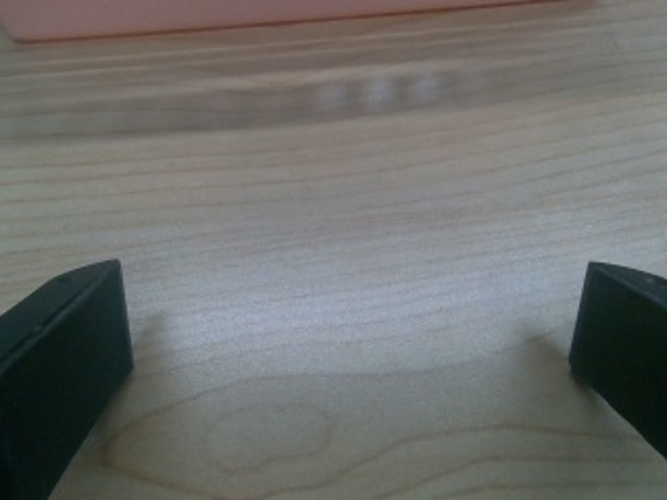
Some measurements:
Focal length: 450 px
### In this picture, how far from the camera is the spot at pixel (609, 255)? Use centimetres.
11.2

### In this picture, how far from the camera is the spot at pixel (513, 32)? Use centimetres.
14.6

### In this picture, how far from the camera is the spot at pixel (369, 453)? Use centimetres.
8.9

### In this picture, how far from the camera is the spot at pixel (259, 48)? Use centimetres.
13.8

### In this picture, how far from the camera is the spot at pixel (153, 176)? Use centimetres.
11.6

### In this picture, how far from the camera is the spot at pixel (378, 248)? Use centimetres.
11.0

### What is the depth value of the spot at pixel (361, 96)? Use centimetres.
13.1

